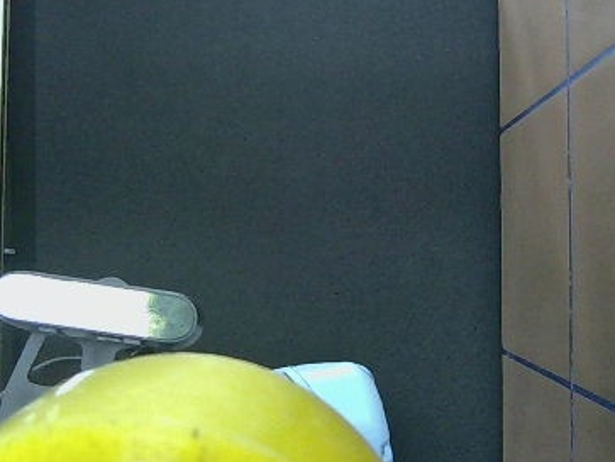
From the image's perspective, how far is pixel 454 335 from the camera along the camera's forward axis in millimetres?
1394

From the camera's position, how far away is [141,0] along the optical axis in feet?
4.741

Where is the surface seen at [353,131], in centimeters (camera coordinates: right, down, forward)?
(8.3, -18.2, 141.9)

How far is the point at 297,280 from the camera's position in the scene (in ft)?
4.645

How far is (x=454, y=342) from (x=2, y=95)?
92.7 centimetres

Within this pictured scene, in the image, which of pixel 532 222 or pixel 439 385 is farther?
pixel 439 385

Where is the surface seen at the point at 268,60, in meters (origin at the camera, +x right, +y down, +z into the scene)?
(-0.071, -0.313, 1.431)

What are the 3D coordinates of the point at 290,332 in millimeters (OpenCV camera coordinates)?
(-30, 183, 1415)

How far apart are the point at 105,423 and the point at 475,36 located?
140.0 cm

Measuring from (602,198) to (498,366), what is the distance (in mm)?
569

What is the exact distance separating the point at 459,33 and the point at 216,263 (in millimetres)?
610

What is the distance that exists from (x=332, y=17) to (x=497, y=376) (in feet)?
2.339

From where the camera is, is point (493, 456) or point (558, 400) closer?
point (558, 400)

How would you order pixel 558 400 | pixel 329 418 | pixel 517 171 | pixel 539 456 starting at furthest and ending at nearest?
pixel 517 171, pixel 539 456, pixel 558 400, pixel 329 418

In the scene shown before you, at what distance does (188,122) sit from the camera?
1.432m

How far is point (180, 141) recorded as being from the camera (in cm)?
143.2

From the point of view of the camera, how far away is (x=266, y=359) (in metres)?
1.417

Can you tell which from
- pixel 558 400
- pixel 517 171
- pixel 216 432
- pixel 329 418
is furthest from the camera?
pixel 517 171

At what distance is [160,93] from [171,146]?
9.9 centimetres

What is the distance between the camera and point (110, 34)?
1.444m

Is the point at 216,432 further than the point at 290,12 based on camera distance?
No

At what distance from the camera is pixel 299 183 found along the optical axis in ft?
4.660

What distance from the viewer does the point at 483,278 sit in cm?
139.4
